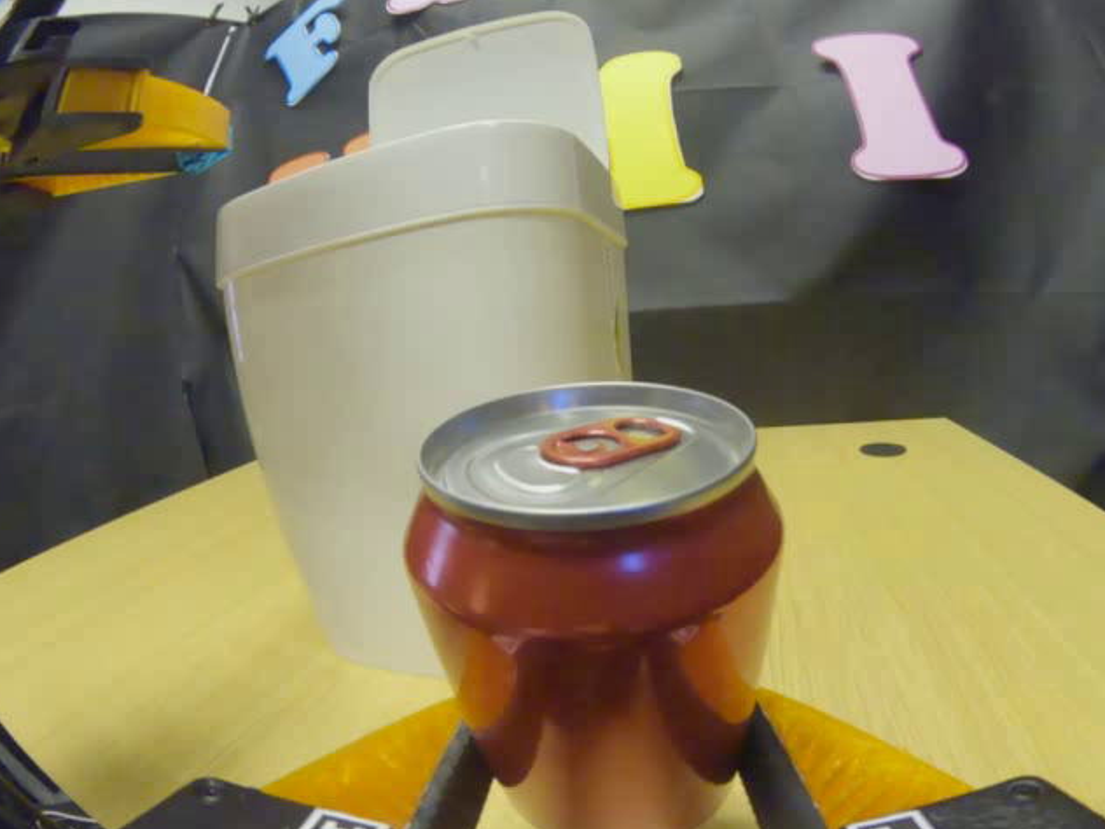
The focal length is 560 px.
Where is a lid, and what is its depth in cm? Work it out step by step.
Pixel: (581, 455)
Edges: (422, 455), (752, 455)
Apparent span = 752 - 422 = 330 px
True span ≈ 5.3 cm
Depth = focal length × true span / apparent span = 560 × 5.3 / 330 = 9.0 cm
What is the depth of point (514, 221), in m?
0.20
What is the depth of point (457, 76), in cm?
33.2
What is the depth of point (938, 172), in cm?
55.0
